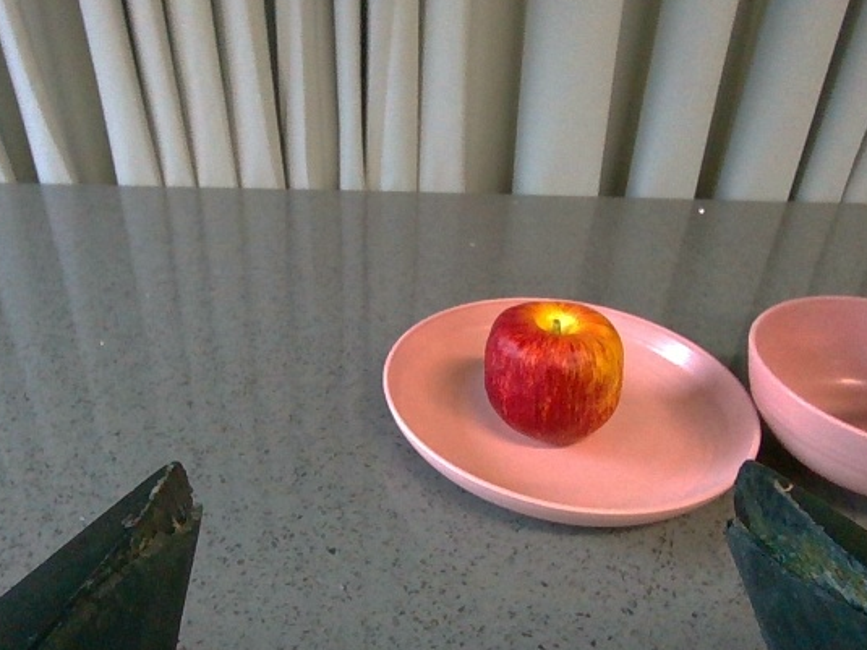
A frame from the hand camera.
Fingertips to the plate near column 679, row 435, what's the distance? 28.4 cm
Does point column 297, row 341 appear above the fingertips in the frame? yes
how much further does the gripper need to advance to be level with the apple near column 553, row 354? 18.0 cm
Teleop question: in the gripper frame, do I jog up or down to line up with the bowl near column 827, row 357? down
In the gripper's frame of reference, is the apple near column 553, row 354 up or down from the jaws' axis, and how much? down 8.9 cm
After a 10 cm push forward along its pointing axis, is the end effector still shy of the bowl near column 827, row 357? yes
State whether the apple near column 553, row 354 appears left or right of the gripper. right
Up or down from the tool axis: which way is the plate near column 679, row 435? down
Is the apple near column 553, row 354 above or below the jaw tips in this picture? above
